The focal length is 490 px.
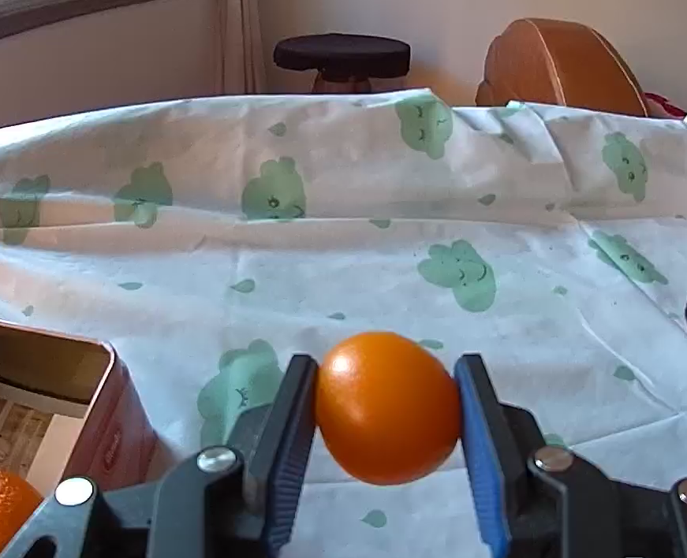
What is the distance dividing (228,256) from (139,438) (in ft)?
0.46

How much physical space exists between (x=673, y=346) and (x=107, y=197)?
363 millimetres

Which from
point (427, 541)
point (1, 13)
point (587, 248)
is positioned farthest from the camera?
point (1, 13)

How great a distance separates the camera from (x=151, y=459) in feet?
0.56

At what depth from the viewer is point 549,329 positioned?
233 millimetres

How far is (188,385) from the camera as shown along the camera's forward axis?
0.20 meters

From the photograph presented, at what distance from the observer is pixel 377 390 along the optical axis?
103mm

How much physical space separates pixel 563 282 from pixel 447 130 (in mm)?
146

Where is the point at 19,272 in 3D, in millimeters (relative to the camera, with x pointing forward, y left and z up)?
(252, 203, 1)

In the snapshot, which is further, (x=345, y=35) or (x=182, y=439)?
(x=345, y=35)

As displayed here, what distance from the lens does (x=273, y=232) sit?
29.7 cm

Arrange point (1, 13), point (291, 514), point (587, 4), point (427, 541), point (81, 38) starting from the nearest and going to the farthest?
point (291, 514) < point (427, 541) < point (1, 13) < point (81, 38) < point (587, 4)

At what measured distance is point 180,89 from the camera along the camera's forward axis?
1845mm

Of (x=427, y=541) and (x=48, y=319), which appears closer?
(x=427, y=541)

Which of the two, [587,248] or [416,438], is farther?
[587,248]

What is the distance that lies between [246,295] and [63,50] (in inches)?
55.11

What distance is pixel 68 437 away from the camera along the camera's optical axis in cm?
17.0

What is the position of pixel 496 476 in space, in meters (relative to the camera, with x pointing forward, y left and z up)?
(0.074, -0.025, -0.034)

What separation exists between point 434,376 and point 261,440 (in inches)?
1.66

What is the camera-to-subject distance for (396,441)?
0.10m

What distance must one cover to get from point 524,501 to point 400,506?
3.84 inches

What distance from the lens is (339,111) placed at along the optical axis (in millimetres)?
340

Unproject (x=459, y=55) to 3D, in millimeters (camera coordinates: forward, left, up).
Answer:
(2159, -563, 1108)
